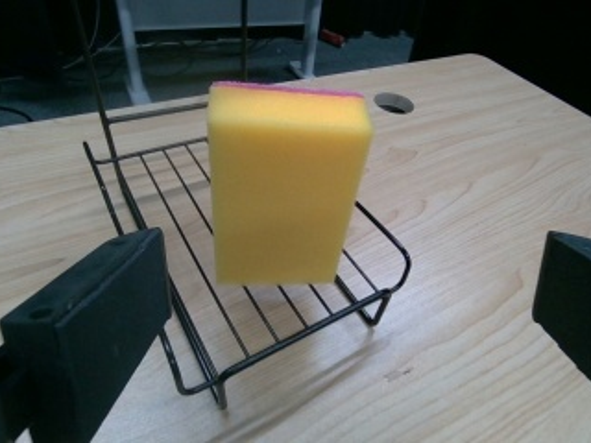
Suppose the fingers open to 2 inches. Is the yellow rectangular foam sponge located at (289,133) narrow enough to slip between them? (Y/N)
N.
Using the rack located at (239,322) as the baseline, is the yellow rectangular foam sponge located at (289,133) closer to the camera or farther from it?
Closer.
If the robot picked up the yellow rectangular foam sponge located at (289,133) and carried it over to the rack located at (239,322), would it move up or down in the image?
Down.
